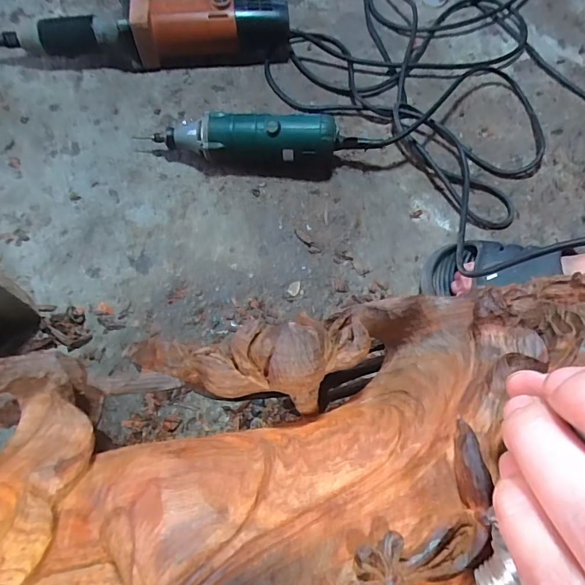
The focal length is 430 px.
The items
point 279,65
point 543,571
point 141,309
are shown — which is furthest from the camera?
point 279,65

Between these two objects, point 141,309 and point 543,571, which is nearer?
point 543,571

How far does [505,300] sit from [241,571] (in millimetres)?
210

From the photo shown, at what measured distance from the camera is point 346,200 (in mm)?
505

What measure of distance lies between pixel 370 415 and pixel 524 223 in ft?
1.368

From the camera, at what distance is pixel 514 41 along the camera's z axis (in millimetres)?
613

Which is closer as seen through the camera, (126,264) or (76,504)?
(76,504)

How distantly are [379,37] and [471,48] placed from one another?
13.4 cm

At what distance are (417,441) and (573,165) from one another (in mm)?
521

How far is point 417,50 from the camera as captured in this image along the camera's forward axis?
611 mm

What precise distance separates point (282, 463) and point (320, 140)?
0.396m

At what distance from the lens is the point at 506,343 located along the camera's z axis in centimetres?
20.5

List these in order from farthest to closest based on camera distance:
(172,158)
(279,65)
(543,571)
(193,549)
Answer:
(279,65)
(172,158)
(193,549)
(543,571)

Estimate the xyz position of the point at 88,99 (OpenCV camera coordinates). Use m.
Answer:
(-0.263, -0.248, 0.549)

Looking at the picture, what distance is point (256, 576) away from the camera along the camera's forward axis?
12.3 centimetres

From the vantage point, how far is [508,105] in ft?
1.876

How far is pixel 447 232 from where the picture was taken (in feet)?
1.636

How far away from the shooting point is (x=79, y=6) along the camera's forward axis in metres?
0.621

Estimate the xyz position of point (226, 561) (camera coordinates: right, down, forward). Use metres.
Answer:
(-0.019, 0.078, 0.123)

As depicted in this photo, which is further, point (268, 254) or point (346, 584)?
point (268, 254)

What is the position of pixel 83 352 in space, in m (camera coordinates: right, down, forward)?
(-0.207, 0.059, 0.420)

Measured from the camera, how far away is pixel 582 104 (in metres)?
0.575

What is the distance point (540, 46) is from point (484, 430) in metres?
0.669
